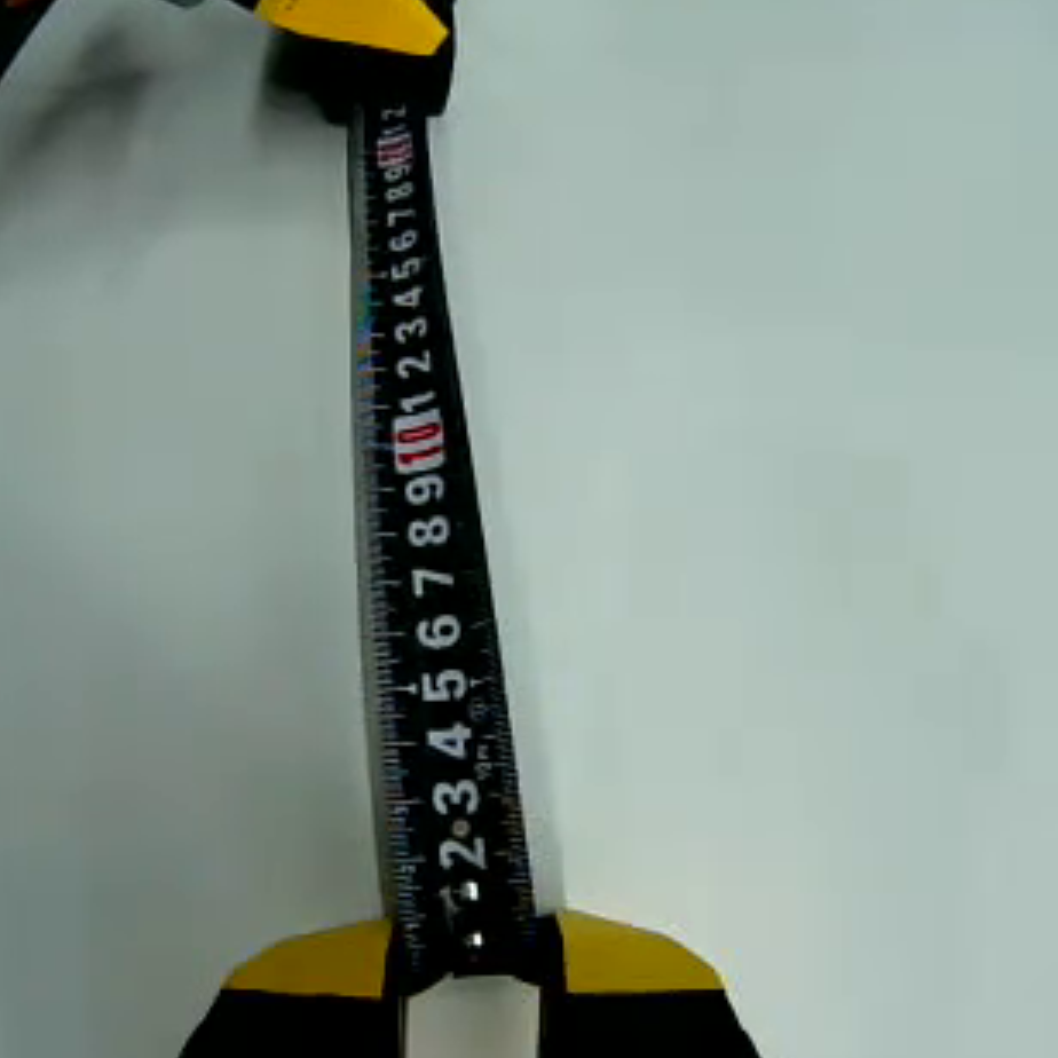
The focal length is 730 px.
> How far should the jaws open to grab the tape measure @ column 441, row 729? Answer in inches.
0.9in
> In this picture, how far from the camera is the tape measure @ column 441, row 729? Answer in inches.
4.6in
